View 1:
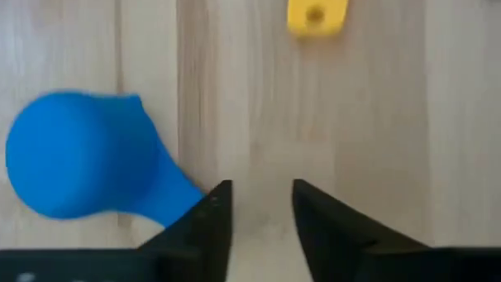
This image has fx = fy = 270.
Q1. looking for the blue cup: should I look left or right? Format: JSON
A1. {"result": "left"}

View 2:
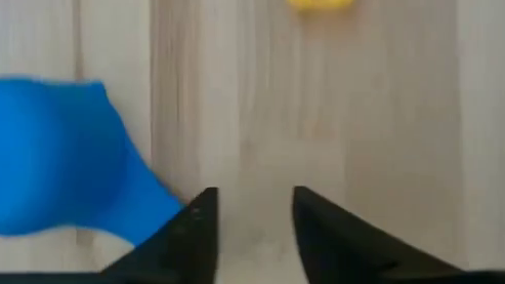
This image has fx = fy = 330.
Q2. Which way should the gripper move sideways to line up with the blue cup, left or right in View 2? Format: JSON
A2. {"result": "left"}

